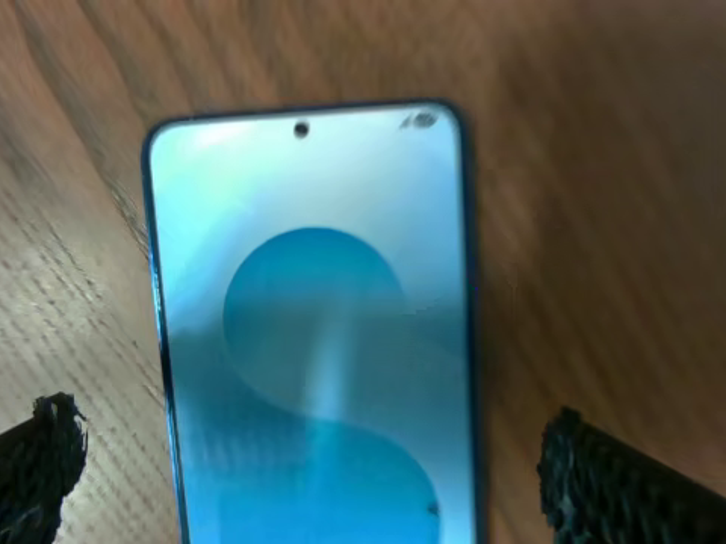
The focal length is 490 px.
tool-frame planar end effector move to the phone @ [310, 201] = Right 0.1 centimetres and up 3.5 centimetres.
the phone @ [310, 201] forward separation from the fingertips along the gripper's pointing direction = 4.4 centimetres.
